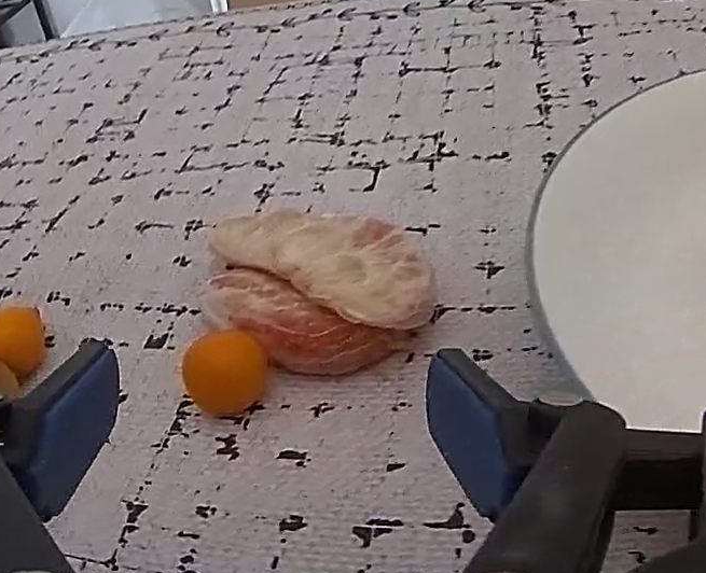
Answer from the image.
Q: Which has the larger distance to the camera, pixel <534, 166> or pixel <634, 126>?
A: pixel <534, 166>
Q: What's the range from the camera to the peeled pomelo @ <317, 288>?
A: 23.6 cm
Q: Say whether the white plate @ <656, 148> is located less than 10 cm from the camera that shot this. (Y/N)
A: N
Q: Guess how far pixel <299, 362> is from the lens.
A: 23.4 cm
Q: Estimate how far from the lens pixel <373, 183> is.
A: 30.7 cm
